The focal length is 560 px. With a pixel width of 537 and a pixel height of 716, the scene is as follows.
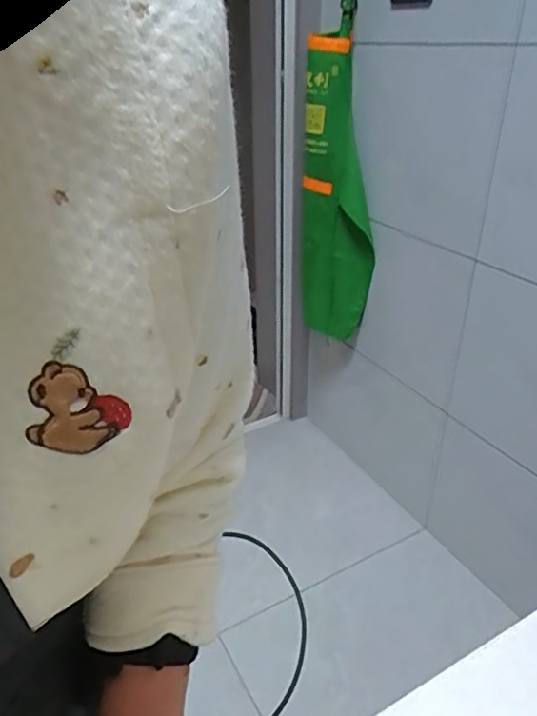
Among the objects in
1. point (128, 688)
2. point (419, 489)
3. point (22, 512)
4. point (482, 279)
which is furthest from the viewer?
point (419, 489)

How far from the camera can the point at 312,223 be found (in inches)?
58.91

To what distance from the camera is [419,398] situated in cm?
145.6

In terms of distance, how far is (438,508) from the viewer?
1.526 meters

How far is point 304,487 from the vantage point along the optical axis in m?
1.798

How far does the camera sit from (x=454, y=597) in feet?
4.633

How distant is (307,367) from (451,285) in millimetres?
735

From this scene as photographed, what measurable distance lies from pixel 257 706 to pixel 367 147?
129.9cm

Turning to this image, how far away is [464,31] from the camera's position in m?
1.071

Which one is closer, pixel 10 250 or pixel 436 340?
pixel 10 250

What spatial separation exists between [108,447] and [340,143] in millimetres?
1307

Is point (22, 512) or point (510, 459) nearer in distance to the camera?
point (22, 512)

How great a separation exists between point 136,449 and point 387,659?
131.7 centimetres

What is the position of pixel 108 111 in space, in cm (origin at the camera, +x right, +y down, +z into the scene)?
(-5.1, -7.9, 17.9)

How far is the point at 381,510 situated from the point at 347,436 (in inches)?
10.77

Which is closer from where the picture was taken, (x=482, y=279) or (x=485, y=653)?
(x=485, y=653)

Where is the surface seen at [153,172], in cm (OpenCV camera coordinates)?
(-3.8, -6.2, 18.7)

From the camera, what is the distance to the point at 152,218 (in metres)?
0.191

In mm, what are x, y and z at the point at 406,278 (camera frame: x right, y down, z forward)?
(344, -199, 1397)

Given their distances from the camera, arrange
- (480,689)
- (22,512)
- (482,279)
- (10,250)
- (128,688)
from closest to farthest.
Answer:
(10,250)
(22,512)
(128,688)
(480,689)
(482,279)

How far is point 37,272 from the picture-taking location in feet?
0.604

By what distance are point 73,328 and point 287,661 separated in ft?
4.057

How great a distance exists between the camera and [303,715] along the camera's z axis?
1.162 metres
